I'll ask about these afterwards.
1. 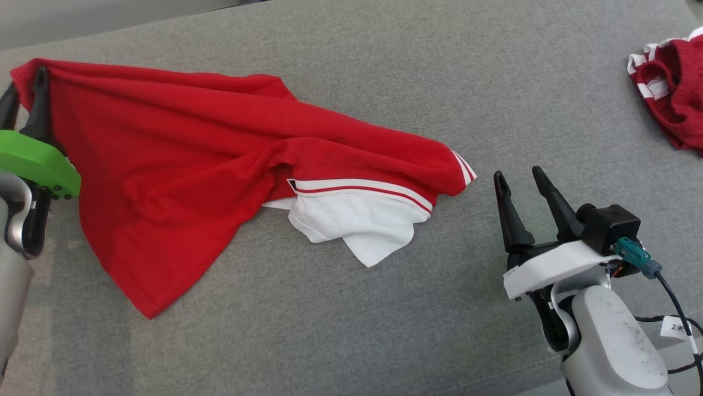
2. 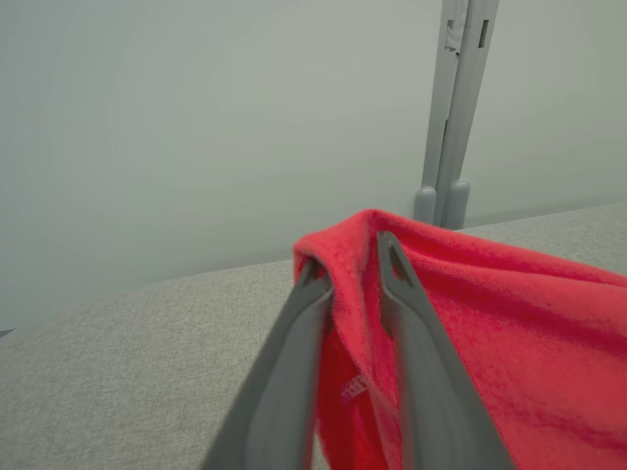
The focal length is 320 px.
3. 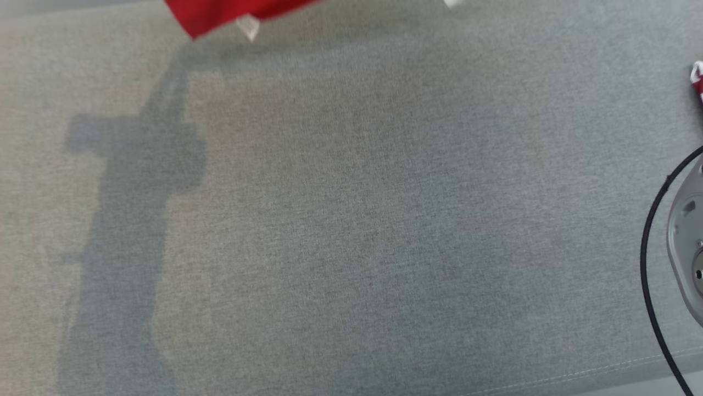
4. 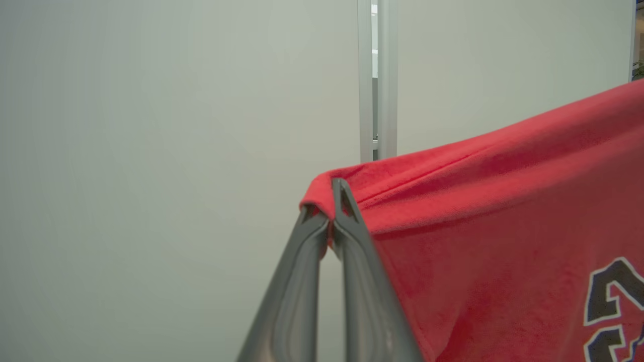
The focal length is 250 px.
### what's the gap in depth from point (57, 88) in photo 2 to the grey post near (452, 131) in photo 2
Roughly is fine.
roughly 9 centimetres

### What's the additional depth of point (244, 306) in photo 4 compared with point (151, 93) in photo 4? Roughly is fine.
roughly 6 centimetres

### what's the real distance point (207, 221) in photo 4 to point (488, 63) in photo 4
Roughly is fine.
roughly 62 centimetres

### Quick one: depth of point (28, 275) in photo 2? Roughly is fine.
roughly 56 centimetres

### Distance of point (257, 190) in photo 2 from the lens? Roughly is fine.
roughly 51 centimetres

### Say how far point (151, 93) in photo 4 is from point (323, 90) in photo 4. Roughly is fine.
roughly 28 centimetres

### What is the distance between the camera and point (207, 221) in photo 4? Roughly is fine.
roughly 42 centimetres

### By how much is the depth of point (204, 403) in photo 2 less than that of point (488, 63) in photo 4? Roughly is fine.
28 centimetres

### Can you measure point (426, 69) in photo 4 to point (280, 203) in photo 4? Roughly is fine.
roughly 37 centimetres

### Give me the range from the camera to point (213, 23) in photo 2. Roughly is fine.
roughly 36 centimetres

